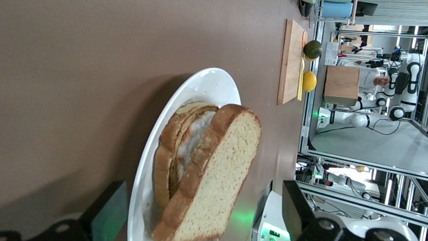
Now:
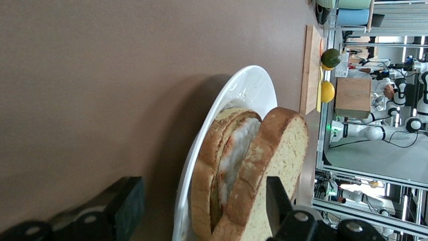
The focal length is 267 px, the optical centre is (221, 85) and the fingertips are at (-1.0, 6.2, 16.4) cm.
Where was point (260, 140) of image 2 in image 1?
[210, 131]
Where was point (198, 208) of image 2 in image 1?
[160, 185]
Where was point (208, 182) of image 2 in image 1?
[168, 164]
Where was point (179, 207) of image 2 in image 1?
[135, 185]
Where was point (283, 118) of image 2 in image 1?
[230, 114]
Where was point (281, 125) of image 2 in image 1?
[228, 120]
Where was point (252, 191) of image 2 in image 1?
[199, 172]
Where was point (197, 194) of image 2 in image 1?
[159, 173]
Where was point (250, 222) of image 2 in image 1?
[199, 196]
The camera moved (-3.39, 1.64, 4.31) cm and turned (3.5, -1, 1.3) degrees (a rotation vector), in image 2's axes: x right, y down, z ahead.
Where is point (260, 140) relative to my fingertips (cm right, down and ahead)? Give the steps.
Match in image 1: (210, 131)
Lens distortion: small
Without the rotation = (210, 131) rotated by (-3.5, 1, -1.3) degrees = (216, 148)
Shift in x = 216 − 260 = -44 px
Pixels from centre = 216 − 221 = -5 px
Depth = (focal length × move right − pixels from centre × move ahead) ÷ shift = (267 × (-3.39) − (-5) × 4.31) ÷ (-44) = (-905.13 − (-21.55)) ÷ (-44) = -883.58 ÷ (-44) = 20.1 cm
Right of the camera = (x − centre x) × depth ÷ focal length = (260 − 221) × 20.1 ÷ 267 = 2.9 cm
Down from the camera = (y − centre y) × depth ÷ focal length = (140 − 85) × 20.1 ÷ 267 = 4.1 cm
From the fingertips = (right, down, depth) − fingertips = (2.9, 4.1, 20.1) − (-1.0, 6.2, 16.4) = (3.9, -2.1, 3.7) cm
Between the fingers? no
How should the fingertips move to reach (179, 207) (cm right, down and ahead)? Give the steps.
Match in image 1: (135, 185)
Lens distortion: small
Without the rotation = (135, 185) rotated by (-3.5, 1, -1.3) degrees = (141, 205)
Shift in x = 141 − 179 = -38 px
Pixels from centre = 141 − 221 = -80 px
Depth = (focal length × move right − pixels from centre × move ahead) ÷ shift = (267 × (-3.39) − (-80) × 4.31) ÷ (-38) = (-905.13 − (-344.8)) ÷ (-38) = -560.33 ÷ (-38) = 14.7 cm
Right of the camera = (x − centre x) × depth ÷ focal length = (179 − 221) × 14.7 ÷ 267 = -2.3 cm
Down from the camera = (y − centre y) × depth ÷ focal length = (207 − 85) × 14.7 ÷ 267 = 6.7 cm
From the fingertips = (right, down, depth) − fingertips = (-2.3, 6.7, 14.7) − (-1.0, 6.2, 16.4) = (-1.3, 0.5, -1.7) cm
Between the fingers? yes
